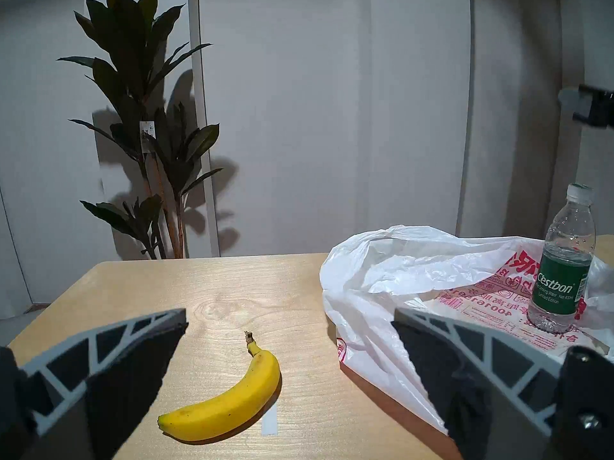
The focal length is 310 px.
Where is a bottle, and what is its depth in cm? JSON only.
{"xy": [559, 288], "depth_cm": 33.0}
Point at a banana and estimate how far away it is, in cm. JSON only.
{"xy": [204, 420], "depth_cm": 24.2}
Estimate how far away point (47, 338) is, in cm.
37.2
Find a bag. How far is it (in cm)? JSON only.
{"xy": [479, 281], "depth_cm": 45.8}
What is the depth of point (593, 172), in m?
1.596
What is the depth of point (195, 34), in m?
1.345
